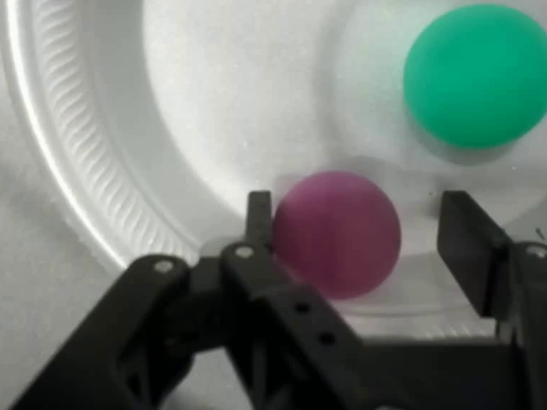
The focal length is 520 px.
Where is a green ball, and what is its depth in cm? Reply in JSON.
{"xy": [481, 76], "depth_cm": 13.8}
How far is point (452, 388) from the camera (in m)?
0.086
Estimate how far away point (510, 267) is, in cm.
11.9
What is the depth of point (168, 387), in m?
0.113
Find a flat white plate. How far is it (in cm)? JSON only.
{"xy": [65, 81], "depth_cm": 16.3}
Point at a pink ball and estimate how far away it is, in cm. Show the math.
Location: (337, 235)
Opposite edges: (287, 192), (390, 273)
Apparent size = sqrt((390 - 287)^2 + (273 - 192)^2) = 131 px
True size ≈ 4.1 cm
Distance = focal length * true size / apparent size = 520 * 4.1 / 131 = 16.3 cm
